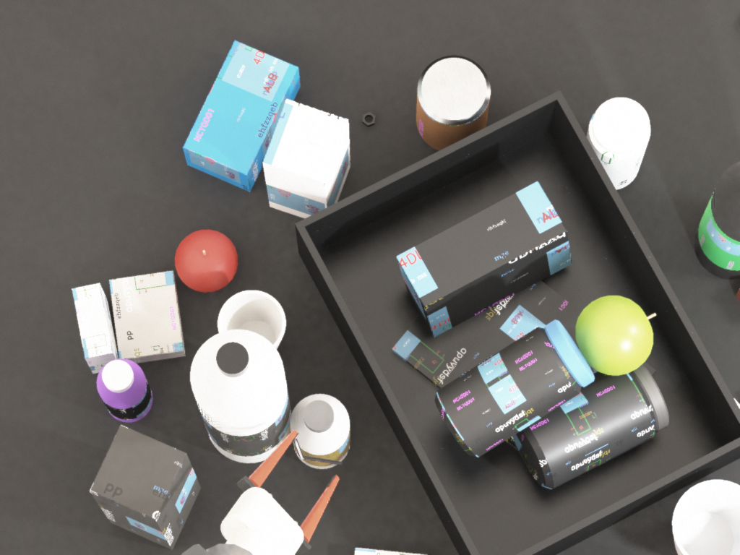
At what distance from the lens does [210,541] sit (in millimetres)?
2710

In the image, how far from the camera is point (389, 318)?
2761 mm

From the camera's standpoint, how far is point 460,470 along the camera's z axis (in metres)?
2.723

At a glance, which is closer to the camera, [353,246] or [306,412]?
[306,412]

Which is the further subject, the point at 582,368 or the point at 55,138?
the point at 55,138

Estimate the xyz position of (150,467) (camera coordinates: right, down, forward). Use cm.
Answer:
(-20.6, 17.8, 251.8)

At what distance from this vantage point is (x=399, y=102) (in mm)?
2818

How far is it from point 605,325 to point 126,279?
19.76 inches

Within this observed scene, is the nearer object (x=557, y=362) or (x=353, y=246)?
(x=557, y=362)

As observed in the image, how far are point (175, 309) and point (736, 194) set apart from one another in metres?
0.588

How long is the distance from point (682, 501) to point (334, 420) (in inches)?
13.72

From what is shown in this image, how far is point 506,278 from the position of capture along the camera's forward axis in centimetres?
269.8

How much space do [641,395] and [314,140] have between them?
1.342ft

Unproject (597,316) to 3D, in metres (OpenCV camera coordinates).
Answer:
(0.221, 0.038, 2.609)

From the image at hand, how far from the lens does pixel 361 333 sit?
275.7 cm

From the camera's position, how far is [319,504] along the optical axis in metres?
2.486

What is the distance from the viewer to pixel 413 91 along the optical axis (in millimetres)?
2821
